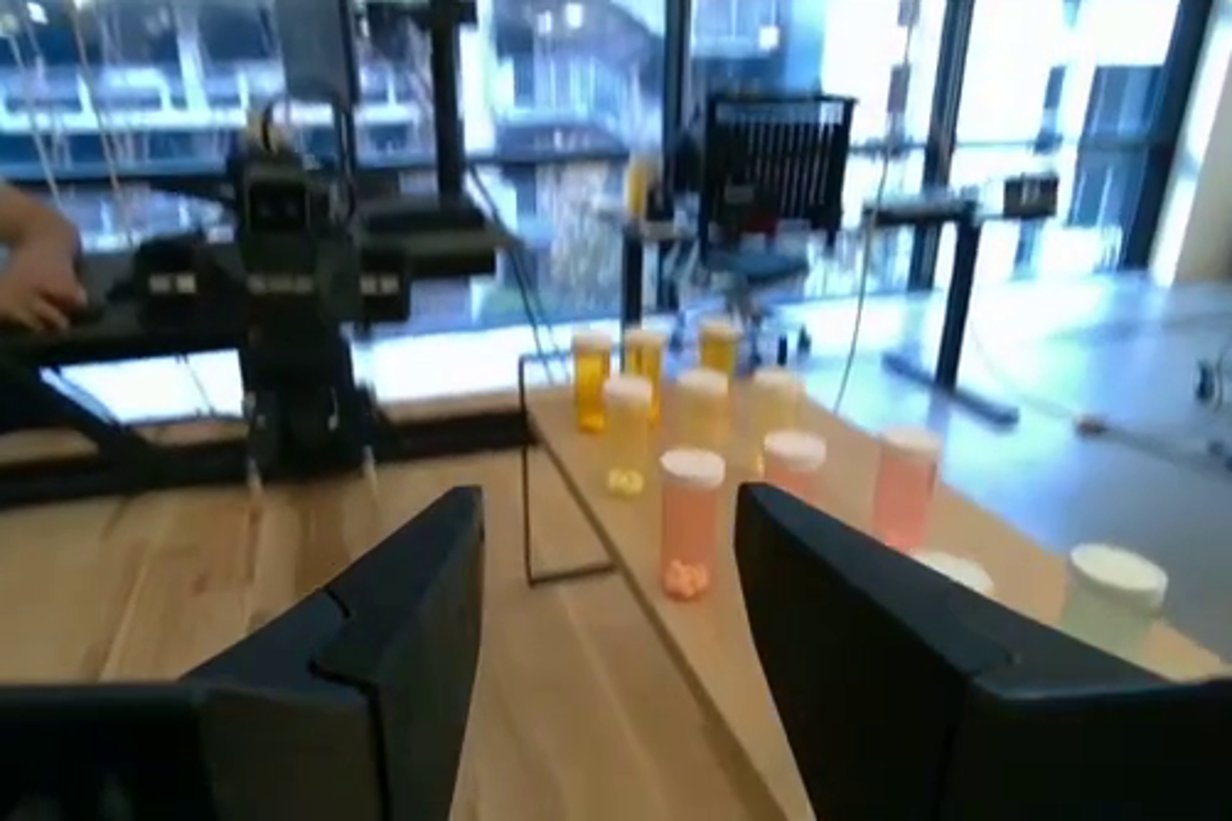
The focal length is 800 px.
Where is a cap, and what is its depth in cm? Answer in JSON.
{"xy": [795, 448], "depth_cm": 34.0}
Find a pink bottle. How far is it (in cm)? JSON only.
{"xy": [692, 465], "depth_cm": 32.6}
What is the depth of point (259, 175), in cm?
58.0
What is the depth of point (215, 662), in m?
0.06
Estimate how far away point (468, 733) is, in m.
0.46
